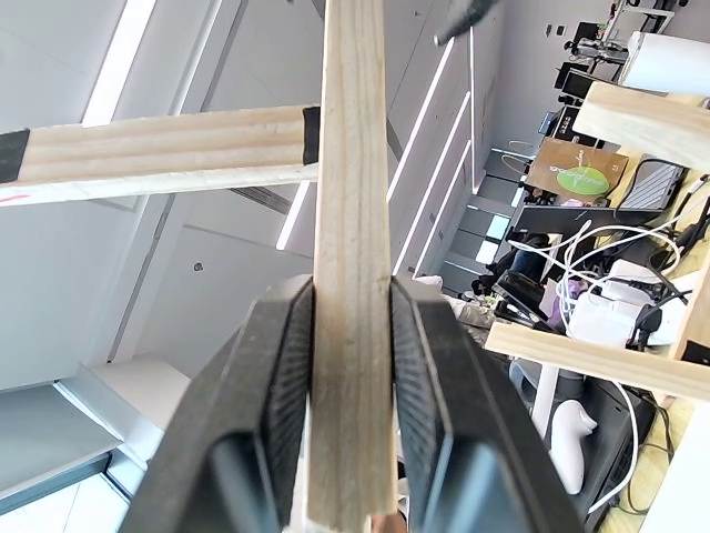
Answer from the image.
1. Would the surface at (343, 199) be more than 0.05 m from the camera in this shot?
Yep.
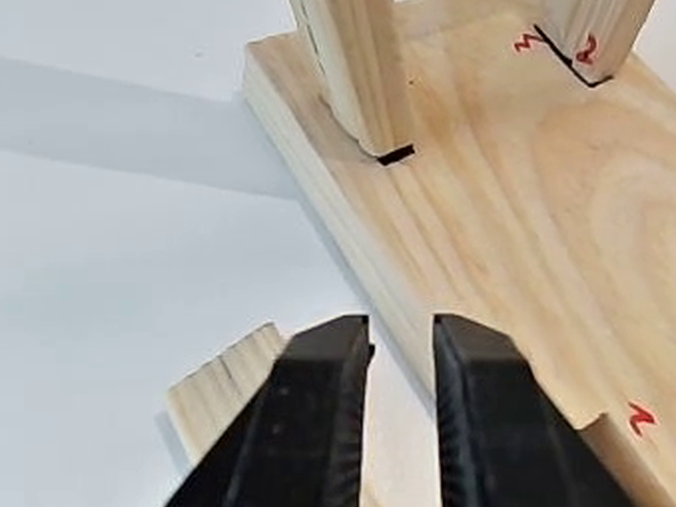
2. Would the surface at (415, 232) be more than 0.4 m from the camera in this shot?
Nope.
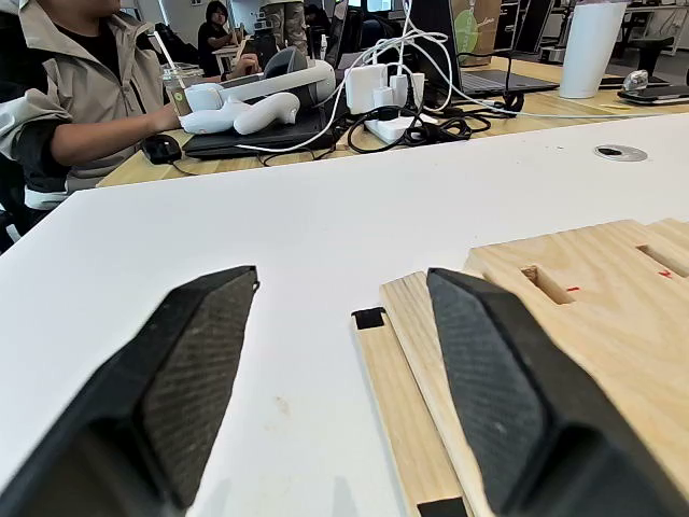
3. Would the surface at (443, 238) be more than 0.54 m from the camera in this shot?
Nope.
